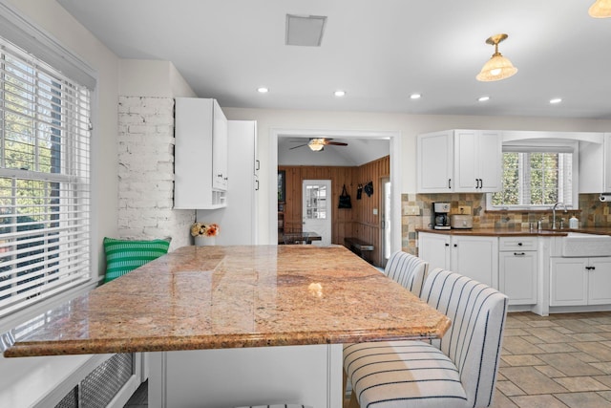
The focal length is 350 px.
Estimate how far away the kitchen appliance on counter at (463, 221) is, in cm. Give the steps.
Edge pixels: (450, 221), (473, 221)
Actual size ≈ 29.7 cm
Apparent size = 473 − 450 = 23 px
Depth = focal length × actual size / apparent size = 350 × 29.7 / 23 = 452.0 cm
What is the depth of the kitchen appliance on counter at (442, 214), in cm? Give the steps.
Edge pixels: (441, 201), (441, 229)
Actual size ≈ 36.5 cm
Apparent size = 229 − 201 = 28 px
Depth = focal length × actual size / apparent size = 350 × 36.5 / 28 = 456.2 cm
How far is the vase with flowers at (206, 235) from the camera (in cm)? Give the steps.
Edge pixels: (190, 231), (219, 231)
Actual size ≈ 28.4 cm
Apparent size = 219 − 190 = 29 px
Depth = focal length × actual size / apparent size = 350 × 28.4 / 29 = 342.8 cm
